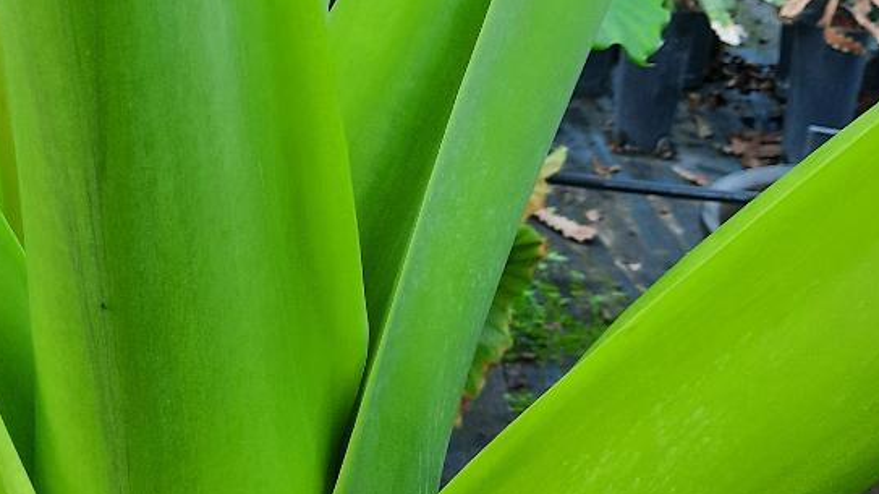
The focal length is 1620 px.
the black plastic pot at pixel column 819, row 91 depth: 286 centimeters.
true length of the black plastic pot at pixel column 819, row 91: 23 centimeters.
